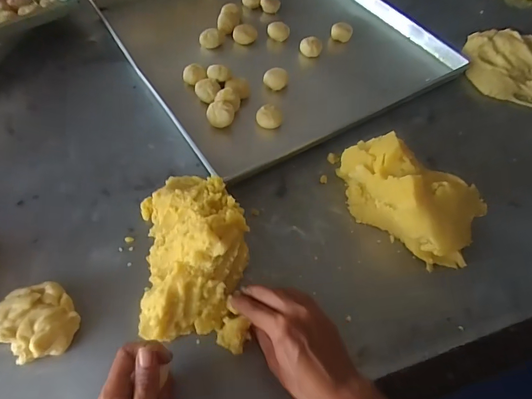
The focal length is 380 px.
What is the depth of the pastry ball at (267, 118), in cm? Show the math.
Endpoints: (255, 116), (282, 116)
True size ≈ 4.1 cm
Apparent size = 282 - 255 = 27 px
Distance from the camera = focal length * true size / apparent size = 380 * 4.1 / 27 = 57.7 cm
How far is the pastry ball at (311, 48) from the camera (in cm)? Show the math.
Endpoints: (299, 47), (322, 47)
True size ≈ 4.1 cm
Apparent size = 322 - 299 = 23 px
Distance from the camera = focal length * true size / apparent size = 380 * 4.1 / 23 = 67.7 cm
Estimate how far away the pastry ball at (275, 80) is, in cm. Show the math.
Endpoints: (262, 79), (288, 79)
True size ≈ 4.2 cm
Apparent size = 288 - 262 = 26 px
Distance from the camera = focal length * true size / apparent size = 380 * 4.2 / 26 = 61.4 cm
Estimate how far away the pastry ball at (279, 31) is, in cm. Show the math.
Endpoints: (266, 31), (290, 31)
True size ≈ 4.3 cm
Apparent size = 290 - 266 = 24 px
Distance from the camera = focal length * true size / apparent size = 380 * 4.3 / 24 = 68.1 cm
